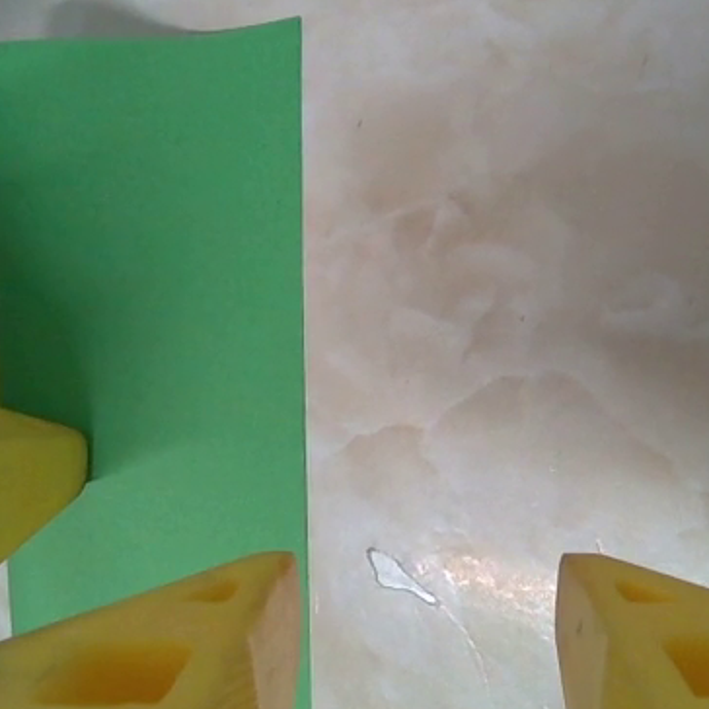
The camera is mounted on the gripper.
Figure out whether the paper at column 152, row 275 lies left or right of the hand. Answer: Left.
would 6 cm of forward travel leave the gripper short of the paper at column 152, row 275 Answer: Yes.
